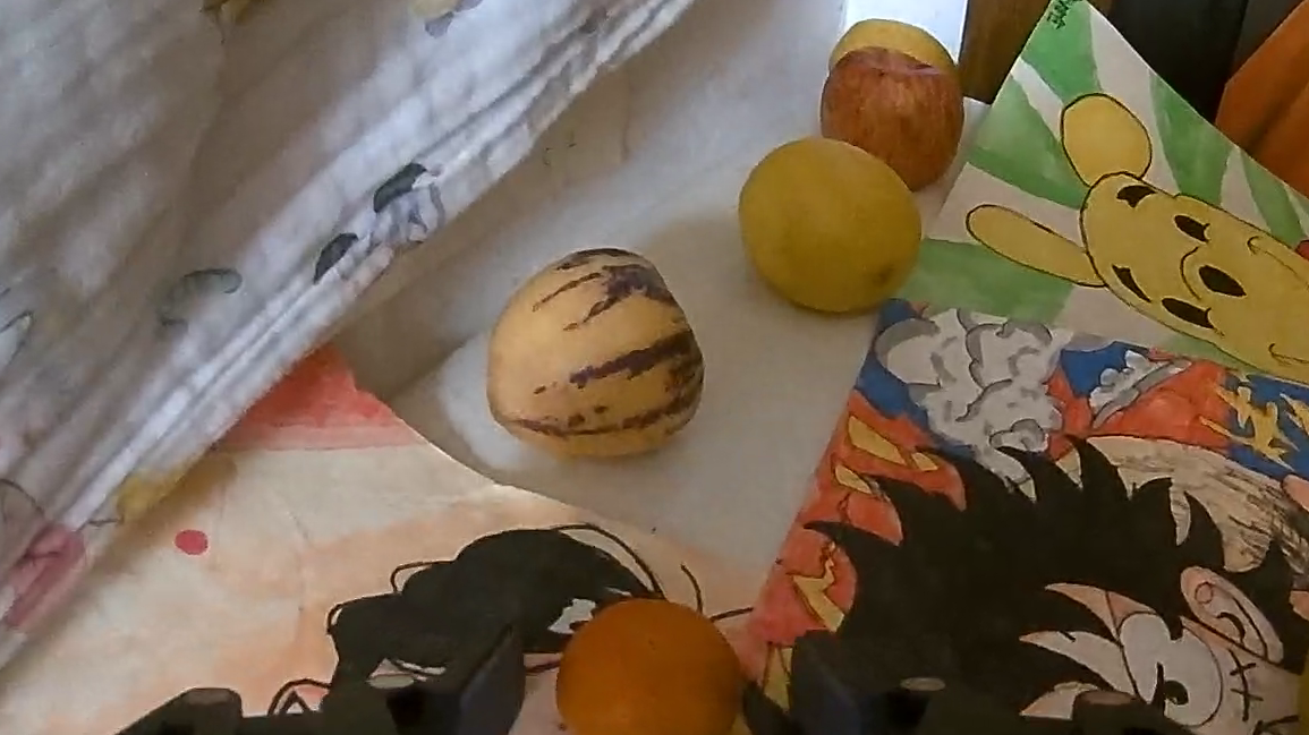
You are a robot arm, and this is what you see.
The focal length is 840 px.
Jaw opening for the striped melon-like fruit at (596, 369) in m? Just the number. 0.052
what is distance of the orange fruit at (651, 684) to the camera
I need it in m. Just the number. 0.147
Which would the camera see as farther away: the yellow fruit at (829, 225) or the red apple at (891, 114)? red apple
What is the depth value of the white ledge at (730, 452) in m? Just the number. 0.221
